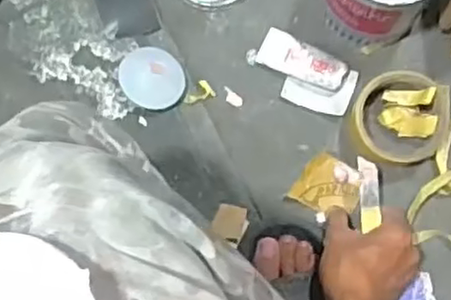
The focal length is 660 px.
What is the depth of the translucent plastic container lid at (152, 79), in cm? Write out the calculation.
Opposite edges: (117, 79), (186, 79)
Actual size ~ 6.9 cm
Size in the image = 186 - 117 = 69 px
Distance = focal length * actual size / size in the image = 660 * 6.9 / 69 = 66.0 cm
